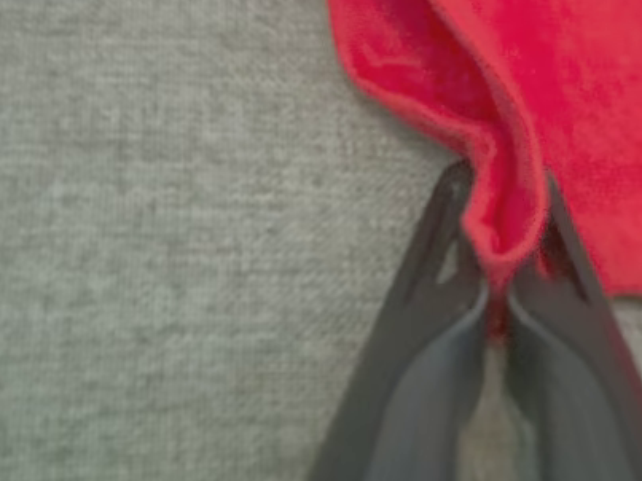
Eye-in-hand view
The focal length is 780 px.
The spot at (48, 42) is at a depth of 10.1 centimeters.
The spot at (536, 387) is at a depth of 7.5 centimeters.
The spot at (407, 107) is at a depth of 9.5 centimeters.
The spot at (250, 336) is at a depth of 9.0 centimeters.
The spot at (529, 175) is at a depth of 8.8 centimeters.
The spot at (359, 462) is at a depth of 6.7 centimeters.
